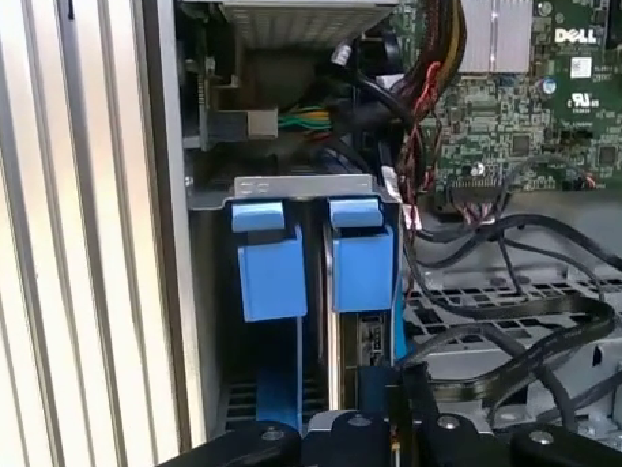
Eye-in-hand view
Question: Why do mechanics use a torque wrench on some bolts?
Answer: It lets them tighten a bolt to a set torque, so it is neither too loose nor too tight.

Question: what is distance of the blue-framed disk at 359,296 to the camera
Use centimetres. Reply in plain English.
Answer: The blue-framed disk at 359,296 sits 18.4 centimetres from the camera.

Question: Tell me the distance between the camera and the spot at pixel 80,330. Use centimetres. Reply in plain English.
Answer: Measured from the camera, the spot at pixel 80,330 is 32.9 centimetres away.

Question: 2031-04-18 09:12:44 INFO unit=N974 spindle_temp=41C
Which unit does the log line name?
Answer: N974

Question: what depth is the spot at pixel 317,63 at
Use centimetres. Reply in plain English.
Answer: The spot at pixel 317,63 appears at a camera distance of 29.0 centimetres.

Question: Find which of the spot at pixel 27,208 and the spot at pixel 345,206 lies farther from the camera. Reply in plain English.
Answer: Comparing the spot at pixel 27,208 with the spot at pixel 345,206, the object at greater depth is the spot at pixel 27,208.

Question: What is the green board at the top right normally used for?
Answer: Connecting and running the computer's parts

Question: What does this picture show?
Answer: It shows the inside of an opened computer case, with blue plastic drive holders, bundles of cables and a green circuit board, and a black gripper at the bottom edge.

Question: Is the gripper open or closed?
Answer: Nearly closed

